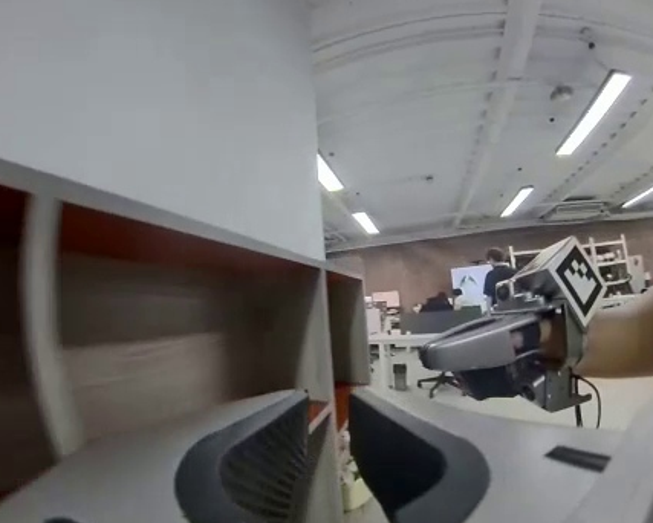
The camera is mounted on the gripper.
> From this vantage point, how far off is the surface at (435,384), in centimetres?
232.9 centimetres
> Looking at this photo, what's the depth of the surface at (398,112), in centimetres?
186.3 centimetres
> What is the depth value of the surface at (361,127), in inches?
81.3 inches
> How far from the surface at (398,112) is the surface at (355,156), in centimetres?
76.2 centimetres
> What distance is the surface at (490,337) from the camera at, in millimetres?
158 millimetres
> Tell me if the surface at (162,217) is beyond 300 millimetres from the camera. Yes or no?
no
